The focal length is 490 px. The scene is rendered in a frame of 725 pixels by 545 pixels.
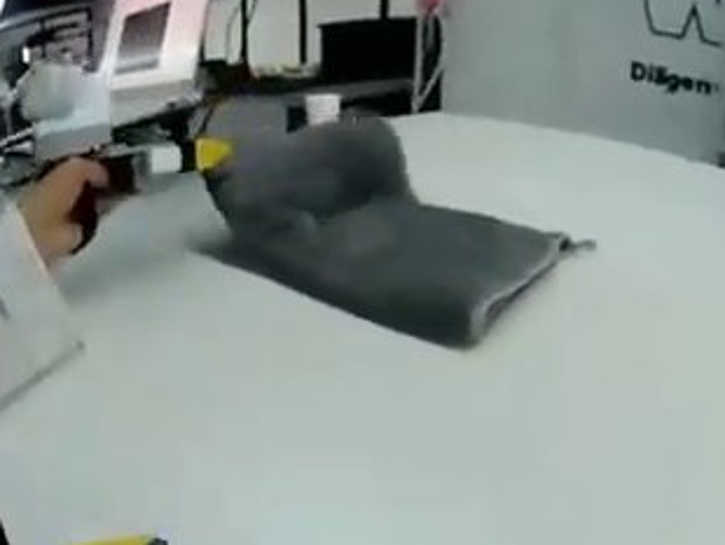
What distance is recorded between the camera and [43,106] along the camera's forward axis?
305 mm

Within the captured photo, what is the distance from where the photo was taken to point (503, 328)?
0.324 m

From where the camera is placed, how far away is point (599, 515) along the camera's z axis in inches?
7.06

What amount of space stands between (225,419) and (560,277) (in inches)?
11.25

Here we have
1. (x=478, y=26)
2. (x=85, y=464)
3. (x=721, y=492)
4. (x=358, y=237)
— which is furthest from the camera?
(x=478, y=26)

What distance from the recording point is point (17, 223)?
296 mm

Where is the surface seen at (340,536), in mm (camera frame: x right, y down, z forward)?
(-12, 109, 185)

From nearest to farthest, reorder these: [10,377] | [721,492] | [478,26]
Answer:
[721,492], [10,377], [478,26]

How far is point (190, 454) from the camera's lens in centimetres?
23.2

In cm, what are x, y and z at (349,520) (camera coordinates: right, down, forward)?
(-0.8, 10.5, 19.3)

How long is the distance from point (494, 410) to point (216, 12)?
242.52 inches

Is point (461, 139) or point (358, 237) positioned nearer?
point (358, 237)

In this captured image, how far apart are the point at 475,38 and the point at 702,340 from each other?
2854 millimetres

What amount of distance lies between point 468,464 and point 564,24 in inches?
112.24

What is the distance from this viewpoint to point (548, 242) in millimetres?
405

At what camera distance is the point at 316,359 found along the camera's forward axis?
0.995ft

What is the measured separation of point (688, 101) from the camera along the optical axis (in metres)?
2.102

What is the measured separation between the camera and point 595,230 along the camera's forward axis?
0.485 metres

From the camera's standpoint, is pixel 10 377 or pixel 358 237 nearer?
pixel 10 377

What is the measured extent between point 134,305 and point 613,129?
107.27 inches

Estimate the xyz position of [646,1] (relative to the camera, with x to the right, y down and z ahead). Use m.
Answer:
(1.440, -1.525, 2.059)

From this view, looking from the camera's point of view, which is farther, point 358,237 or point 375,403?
point 358,237

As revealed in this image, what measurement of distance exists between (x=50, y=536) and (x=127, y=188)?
0.280 meters
